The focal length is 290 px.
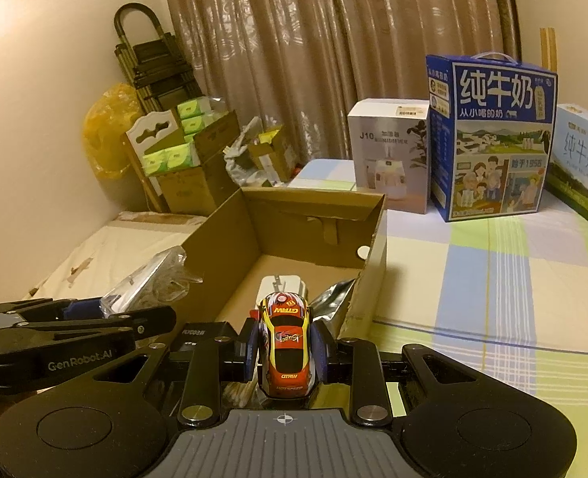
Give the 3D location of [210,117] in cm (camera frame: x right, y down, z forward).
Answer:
(-39.6, -58.9, 131.3)

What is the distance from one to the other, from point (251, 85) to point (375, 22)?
2.612 ft

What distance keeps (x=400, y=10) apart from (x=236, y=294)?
141.3 centimetres

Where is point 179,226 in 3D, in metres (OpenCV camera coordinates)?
(-0.487, -0.057, 1.207)

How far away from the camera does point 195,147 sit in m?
1.062

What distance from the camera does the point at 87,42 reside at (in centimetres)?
106.9

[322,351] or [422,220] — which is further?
[422,220]

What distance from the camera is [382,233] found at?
32.8 centimetres

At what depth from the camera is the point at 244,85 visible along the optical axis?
62.77 inches

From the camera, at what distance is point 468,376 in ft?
0.210

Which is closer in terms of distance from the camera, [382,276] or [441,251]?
[382,276]

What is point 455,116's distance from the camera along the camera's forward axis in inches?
14.45

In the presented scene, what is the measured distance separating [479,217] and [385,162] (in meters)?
0.202

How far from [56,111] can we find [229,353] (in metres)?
1.643

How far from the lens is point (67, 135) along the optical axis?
3.707 feet

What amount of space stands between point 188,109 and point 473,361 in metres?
1.466

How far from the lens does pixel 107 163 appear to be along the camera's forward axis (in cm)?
124.9

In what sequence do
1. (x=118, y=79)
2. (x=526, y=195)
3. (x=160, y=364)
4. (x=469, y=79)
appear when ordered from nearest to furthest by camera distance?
(x=160, y=364) → (x=469, y=79) → (x=526, y=195) → (x=118, y=79)

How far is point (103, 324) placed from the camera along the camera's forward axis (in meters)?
0.130

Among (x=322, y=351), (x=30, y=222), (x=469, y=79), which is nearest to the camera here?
(x=322, y=351)

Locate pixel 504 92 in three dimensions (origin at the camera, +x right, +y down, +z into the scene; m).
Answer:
(0.320, -0.226, 0.329)

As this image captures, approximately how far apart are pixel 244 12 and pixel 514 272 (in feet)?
5.531

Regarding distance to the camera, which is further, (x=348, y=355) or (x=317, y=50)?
(x=317, y=50)
